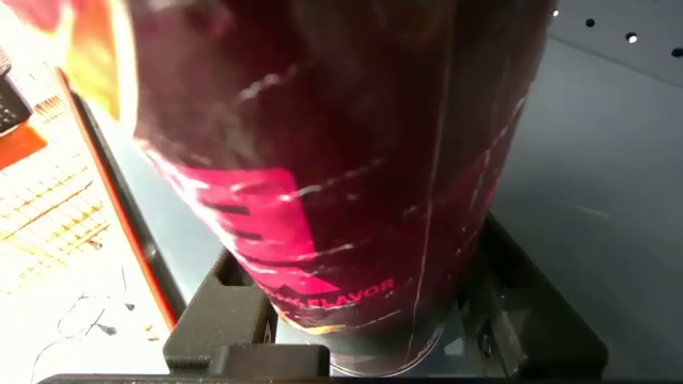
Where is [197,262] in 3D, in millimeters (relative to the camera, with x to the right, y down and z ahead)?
(-77, 39, 188)

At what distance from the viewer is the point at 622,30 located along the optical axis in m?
0.21

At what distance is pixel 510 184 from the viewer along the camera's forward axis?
196mm

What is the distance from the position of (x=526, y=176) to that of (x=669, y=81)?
10.7cm

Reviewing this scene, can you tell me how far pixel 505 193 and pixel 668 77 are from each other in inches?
4.92

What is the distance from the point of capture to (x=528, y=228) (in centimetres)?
17.9

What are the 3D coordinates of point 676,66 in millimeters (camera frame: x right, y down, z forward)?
(194, -72, 200)

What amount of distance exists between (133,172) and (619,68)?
12.89 inches

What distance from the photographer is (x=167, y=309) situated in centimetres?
17.5

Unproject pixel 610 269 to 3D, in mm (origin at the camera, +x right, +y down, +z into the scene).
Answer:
(127, 36, 161)

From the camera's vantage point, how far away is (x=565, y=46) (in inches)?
9.59

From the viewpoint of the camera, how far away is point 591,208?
0.18 meters

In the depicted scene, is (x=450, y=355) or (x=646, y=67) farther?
(x=646, y=67)

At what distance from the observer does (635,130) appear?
8.04 inches

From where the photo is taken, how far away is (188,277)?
0.18m

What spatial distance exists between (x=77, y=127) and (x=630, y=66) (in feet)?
1.29

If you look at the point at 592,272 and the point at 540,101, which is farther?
the point at 540,101

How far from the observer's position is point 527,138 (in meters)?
0.21

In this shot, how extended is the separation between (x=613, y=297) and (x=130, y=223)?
0.26 m

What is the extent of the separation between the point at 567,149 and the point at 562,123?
22mm
